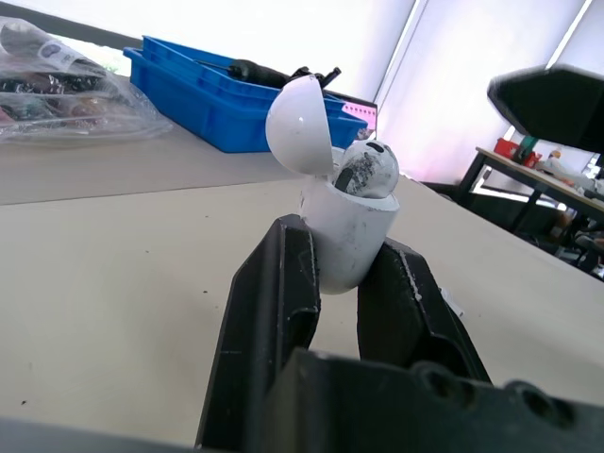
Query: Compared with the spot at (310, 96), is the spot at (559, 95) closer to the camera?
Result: No.
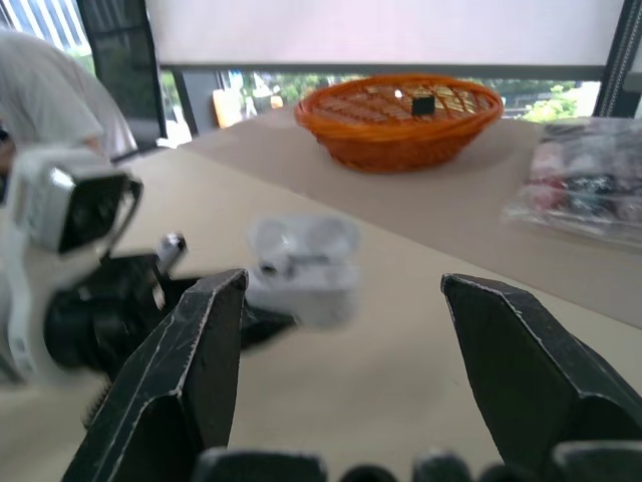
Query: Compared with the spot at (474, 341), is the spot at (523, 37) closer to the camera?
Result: No.
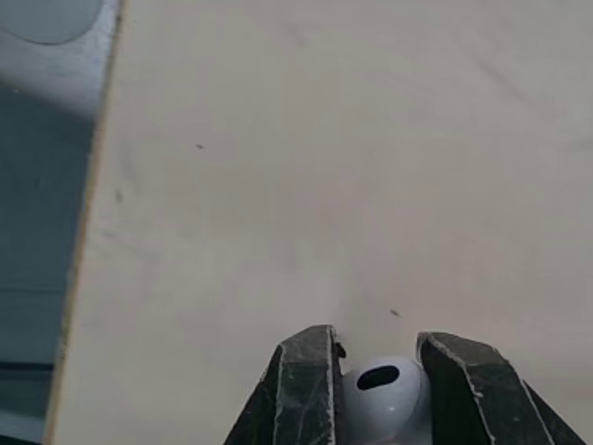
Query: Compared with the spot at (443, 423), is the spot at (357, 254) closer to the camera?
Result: No.
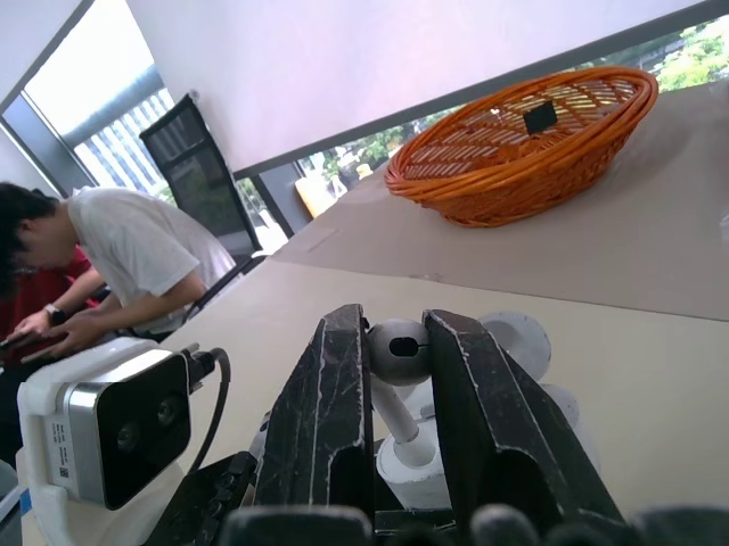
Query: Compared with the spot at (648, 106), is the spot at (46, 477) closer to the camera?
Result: Yes.
